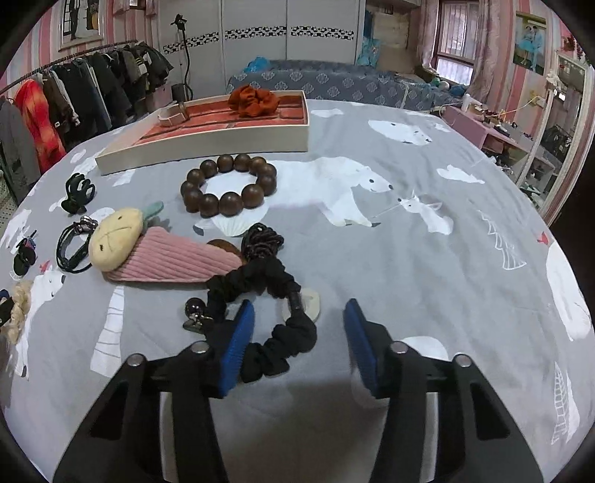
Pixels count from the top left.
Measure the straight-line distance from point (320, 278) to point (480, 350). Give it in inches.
4.8
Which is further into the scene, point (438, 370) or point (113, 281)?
point (113, 281)
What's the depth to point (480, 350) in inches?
3.9
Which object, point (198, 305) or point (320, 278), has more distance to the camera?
point (320, 278)
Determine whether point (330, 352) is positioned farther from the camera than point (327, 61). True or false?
False
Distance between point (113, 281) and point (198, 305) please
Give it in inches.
3.6
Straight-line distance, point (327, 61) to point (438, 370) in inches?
145.6
